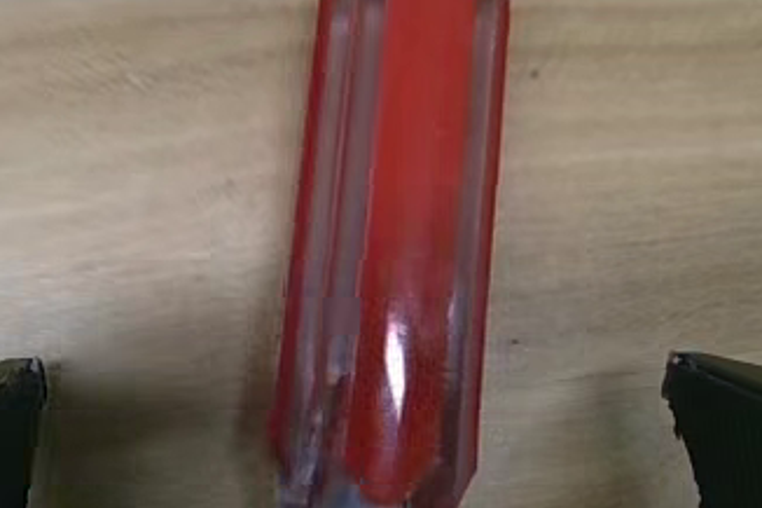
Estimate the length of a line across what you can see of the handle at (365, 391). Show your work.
Physical span ≈ 2.2 cm
Endpoints: (276, 384), (481, 402)
Span in the image = √((481 - 276)² + (402 - 384)²) = 206 px
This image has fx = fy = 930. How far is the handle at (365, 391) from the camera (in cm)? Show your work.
Depth = focal length · physical span / span in the image = 930 · 2.2 / 206 = 9.9 cm
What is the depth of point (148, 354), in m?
0.108
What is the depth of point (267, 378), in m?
0.110
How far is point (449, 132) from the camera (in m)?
0.099
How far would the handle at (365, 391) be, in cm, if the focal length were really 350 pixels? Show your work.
Depth = focal length · physical span / span in the image = 350 · 2.2 / 206 = 3.7 cm
